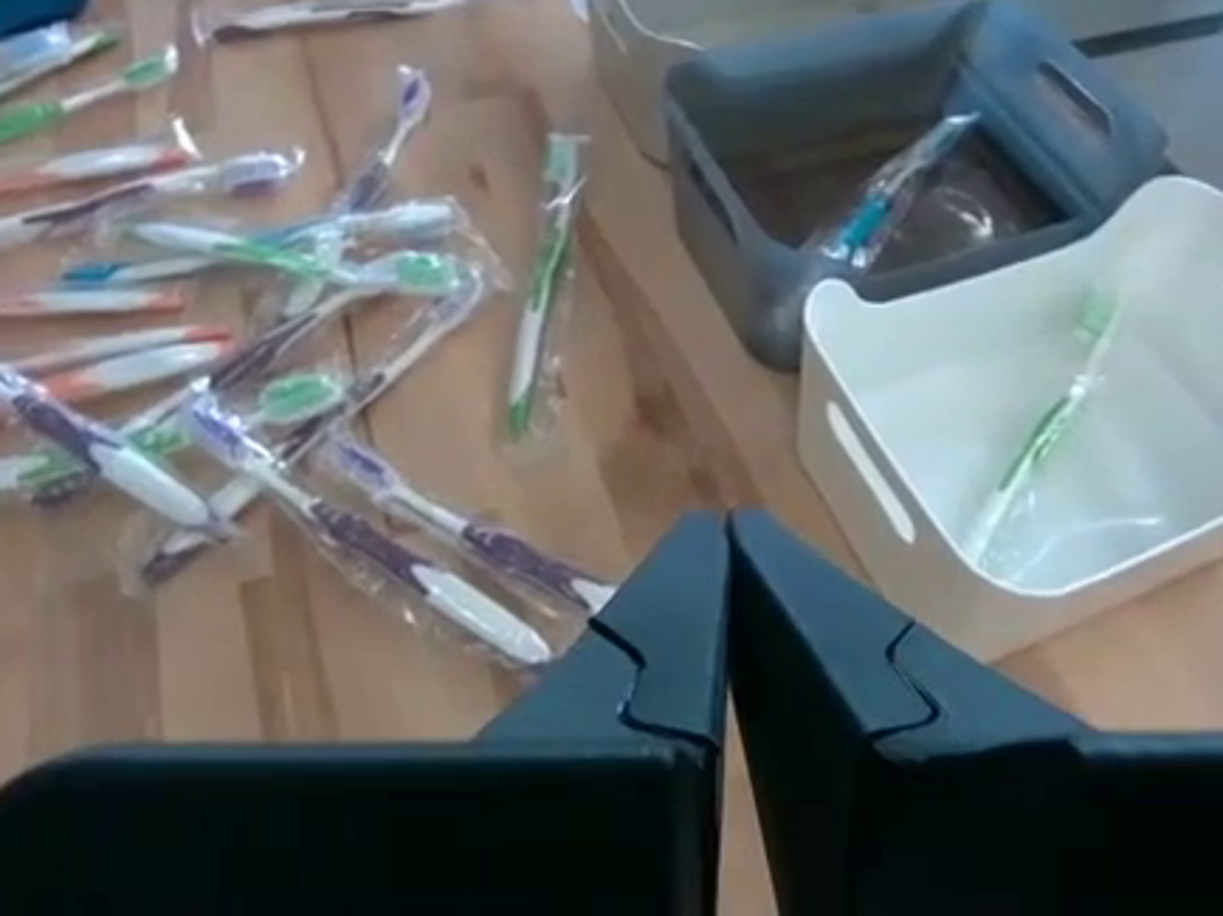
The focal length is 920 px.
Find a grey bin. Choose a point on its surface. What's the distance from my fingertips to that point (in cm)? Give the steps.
Where the fingertips would meet: pixel (743, 555), depth ~ 10.9 cm
Grey bin: pixel (801, 108), depth ~ 45.6 cm
Ahead = object depth - fingertip depth = 45.6 - 10.9 = 34.7 cm
Right of the fingertips ~ 6.3 cm
Down from the fingertips ~ -16.3 cm
Straight-line distance = sqrt(ahead**2 + right**2 + down**2) = sqrt(34.7**2 + 6.3**2 + (-16.3)**2) = 38.9 cm
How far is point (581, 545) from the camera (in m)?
0.359
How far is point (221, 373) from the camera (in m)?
0.396
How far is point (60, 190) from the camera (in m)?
0.475
